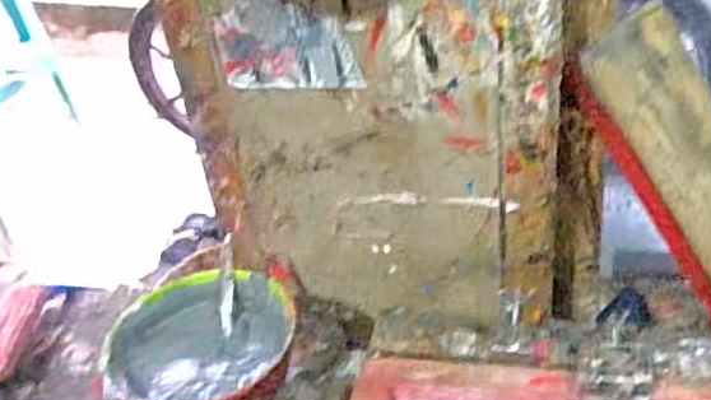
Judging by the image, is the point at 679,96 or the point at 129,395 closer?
the point at 129,395

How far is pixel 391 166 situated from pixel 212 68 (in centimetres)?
20.8

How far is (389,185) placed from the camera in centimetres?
78.6

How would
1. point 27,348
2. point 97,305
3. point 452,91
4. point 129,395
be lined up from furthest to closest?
point 97,305
point 27,348
point 452,91
point 129,395

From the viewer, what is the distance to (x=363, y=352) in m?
0.751

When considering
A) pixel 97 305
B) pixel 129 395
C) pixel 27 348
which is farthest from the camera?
pixel 97 305

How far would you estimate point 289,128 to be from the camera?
0.766 metres

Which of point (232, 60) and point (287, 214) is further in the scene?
point (287, 214)

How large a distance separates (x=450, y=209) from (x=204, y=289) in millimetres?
267

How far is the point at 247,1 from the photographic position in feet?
2.278

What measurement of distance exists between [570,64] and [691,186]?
18.6 cm

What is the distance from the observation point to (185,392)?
655mm

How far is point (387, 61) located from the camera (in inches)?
27.65

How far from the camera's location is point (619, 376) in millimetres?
596

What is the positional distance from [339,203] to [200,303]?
18.2 cm

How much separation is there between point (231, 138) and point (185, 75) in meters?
0.079

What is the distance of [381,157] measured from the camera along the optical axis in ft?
2.527

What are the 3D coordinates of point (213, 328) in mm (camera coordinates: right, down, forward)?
(-136, 123, 721)

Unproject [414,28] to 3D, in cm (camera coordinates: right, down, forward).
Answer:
(5.5, -15.9, 67.7)

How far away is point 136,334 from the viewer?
0.702m

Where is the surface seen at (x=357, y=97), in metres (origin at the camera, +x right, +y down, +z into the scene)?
(0.002, -0.102, 0.734)

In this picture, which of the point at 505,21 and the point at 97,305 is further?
the point at 97,305

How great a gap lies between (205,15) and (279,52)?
78 mm
